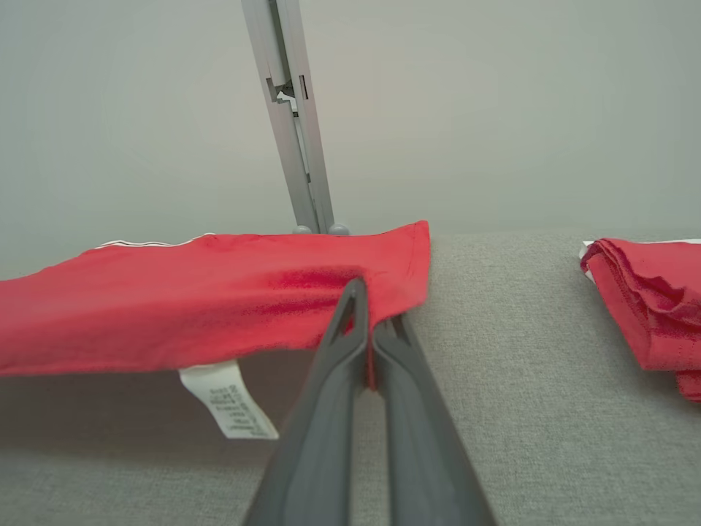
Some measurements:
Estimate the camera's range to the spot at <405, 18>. 50.7 cm
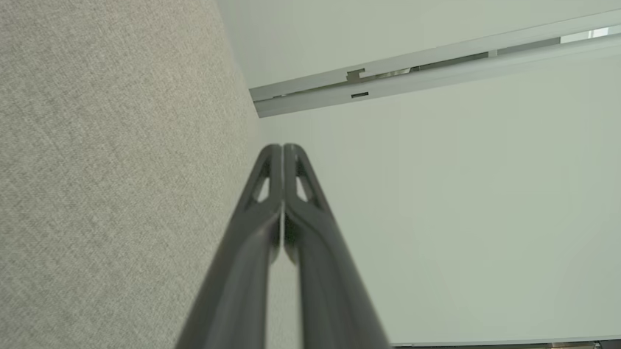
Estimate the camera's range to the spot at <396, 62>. 70.5 cm
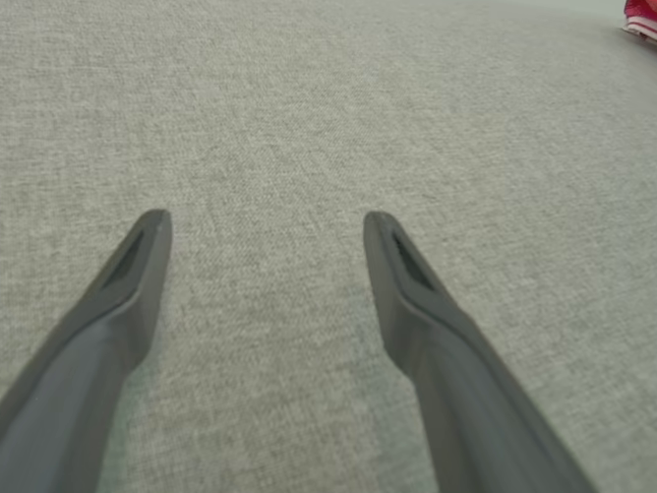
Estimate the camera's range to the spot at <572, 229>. 16.7 cm
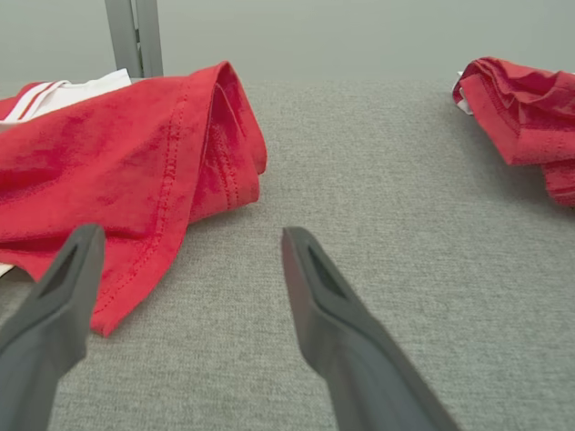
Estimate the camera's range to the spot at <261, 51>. 68.5 cm
